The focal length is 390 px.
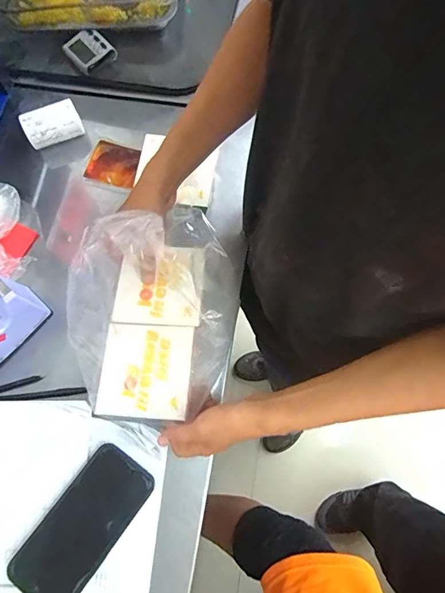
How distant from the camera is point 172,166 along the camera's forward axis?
41.8cm

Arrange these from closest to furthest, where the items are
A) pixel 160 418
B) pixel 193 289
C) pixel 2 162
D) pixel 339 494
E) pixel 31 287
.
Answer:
pixel 160 418
pixel 193 289
pixel 31 287
pixel 2 162
pixel 339 494

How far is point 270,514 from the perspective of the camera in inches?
25.03

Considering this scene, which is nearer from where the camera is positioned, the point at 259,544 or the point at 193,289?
the point at 193,289

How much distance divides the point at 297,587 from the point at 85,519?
0.29 m

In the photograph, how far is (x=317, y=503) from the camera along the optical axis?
1.19 m

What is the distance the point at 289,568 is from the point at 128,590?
0.23 metres

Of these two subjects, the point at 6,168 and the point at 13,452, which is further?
the point at 6,168

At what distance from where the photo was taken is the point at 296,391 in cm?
38.4

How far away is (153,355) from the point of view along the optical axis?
1.515 feet

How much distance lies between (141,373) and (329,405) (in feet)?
0.71

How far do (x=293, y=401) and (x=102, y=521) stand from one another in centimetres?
25.6

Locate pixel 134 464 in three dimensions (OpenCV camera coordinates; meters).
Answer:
(-0.103, 0.197, 0.457)

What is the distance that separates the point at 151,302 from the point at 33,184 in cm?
41.2

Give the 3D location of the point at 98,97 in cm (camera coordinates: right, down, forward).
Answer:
(-20.2, -32.5, 63.4)

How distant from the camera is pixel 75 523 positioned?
43.0 centimetres

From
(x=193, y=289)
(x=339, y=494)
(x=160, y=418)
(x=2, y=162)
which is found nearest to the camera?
(x=160, y=418)

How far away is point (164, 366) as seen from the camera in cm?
45.7

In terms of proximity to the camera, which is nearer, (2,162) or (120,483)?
(120,483)

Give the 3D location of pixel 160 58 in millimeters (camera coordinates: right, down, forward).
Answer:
(-114, -437, 714)

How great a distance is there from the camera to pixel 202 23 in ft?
2.34

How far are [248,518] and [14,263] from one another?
54.1 centimetres

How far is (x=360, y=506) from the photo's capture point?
3.589 ft
